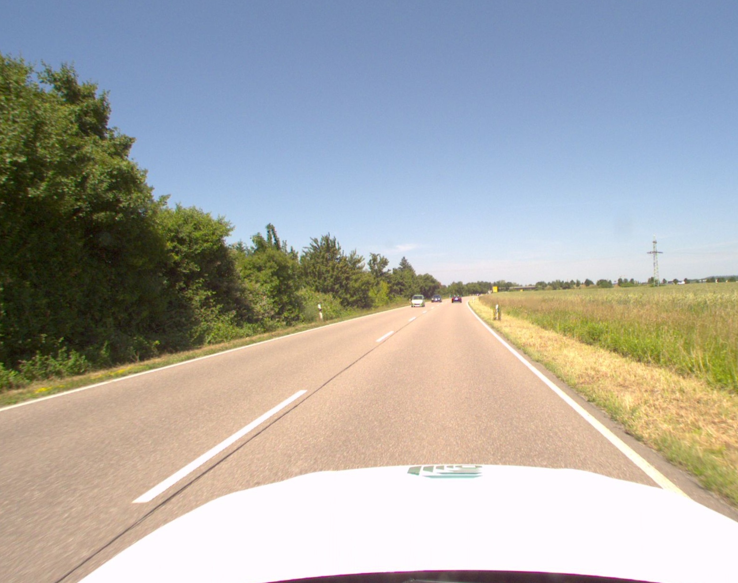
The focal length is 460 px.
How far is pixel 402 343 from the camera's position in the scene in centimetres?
1447

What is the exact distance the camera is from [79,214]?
13.4 metres

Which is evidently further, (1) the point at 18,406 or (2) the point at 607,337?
(2) the point at 607,337

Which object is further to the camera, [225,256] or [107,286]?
[225,256]

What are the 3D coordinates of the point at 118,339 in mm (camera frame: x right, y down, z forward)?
(-6532, 1275, 13509)

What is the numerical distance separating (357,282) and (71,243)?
133 ft

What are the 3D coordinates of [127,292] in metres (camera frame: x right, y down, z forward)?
(-7.29, 0.03, 15.64)

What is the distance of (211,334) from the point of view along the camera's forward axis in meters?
18.0

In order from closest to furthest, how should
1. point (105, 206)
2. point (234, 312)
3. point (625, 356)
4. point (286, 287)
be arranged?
point (625, 356) < point (105, 206) < point (234, 312) < point (286, 287)

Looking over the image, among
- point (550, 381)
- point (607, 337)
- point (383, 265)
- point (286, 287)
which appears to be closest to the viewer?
point (550, 381)

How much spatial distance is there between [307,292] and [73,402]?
2892cm

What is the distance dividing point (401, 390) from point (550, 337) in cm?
918

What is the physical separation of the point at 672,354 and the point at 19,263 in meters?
14.2

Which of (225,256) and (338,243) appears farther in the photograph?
(338,243)

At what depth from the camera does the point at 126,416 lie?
6565 millimetres

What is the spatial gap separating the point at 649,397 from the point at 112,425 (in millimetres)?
6774

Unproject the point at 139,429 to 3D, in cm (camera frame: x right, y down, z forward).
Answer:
(-262, 160, 588)

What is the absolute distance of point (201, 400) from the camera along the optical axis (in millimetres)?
7348

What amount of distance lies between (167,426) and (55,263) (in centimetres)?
870

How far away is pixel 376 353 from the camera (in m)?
12.3

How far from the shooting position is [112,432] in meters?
5.80

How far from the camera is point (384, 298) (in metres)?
69.9

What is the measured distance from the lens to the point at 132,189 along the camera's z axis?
13.7 metres
